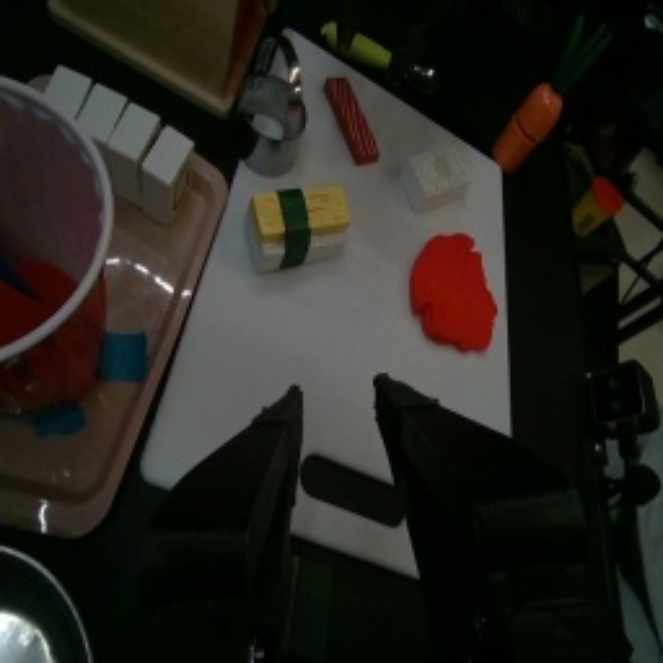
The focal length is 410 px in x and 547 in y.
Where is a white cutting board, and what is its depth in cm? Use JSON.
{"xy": [330, 327], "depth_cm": 30.5}
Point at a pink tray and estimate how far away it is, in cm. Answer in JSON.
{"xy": [63, 485], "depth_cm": 21.2}
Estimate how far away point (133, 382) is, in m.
0.239
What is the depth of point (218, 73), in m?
0.318
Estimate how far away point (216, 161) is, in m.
0.319
